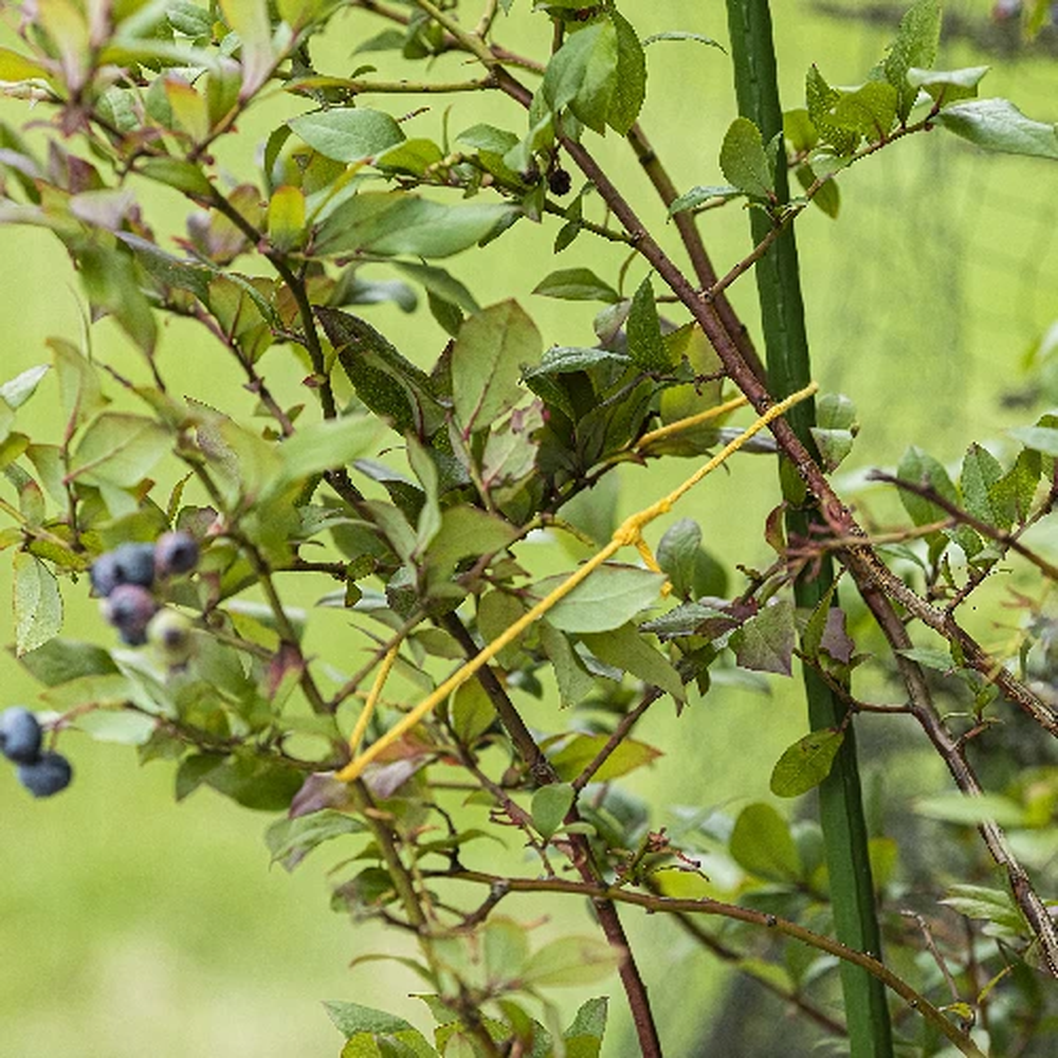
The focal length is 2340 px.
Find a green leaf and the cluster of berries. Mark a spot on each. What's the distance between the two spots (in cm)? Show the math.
Green leaf: pixel (407, 225), depth ≈ 60.1 cm
Cluster of berries: pixel (138, 585), depth ≈ 56.3 cm
Gap in the image plane ≈ 11.1 cm
Depth gap = 60.1 − 56.3 = 3.8 cm
Straight-line distance = √(gap in the image plane² + depth gap²) = √(11.1² + 3.8²) = 11.7 cm
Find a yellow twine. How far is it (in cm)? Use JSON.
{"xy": [568, 587], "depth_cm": 62.8}
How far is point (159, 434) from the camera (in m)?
0.581
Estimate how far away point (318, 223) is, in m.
0.613
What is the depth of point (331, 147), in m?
0.657
